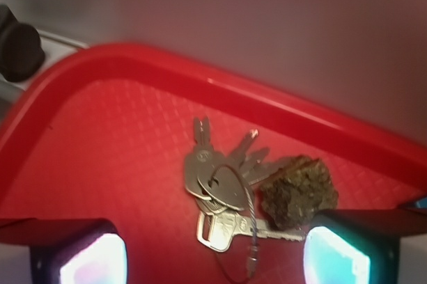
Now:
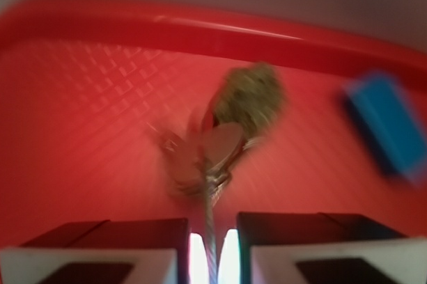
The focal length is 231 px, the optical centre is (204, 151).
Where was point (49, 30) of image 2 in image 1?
[130, 73]
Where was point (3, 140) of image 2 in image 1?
[67, 158]
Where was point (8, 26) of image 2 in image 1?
[95, 60]
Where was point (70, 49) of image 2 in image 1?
[146, 92]
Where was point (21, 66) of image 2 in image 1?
[99, 97]
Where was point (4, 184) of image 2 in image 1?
[58, 198]
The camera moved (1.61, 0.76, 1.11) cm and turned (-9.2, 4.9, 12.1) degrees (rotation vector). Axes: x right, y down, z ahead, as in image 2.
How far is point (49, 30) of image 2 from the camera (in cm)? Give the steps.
In image 1: (130, 73)
Lens distortion: too large to triangulate
Depth by eye ≈ 11.9 cm
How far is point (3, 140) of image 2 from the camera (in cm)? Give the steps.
In image 1: (67, 158)
Lens distortion: too large to triangulate
Depth by eye ≈ 11.3 cm
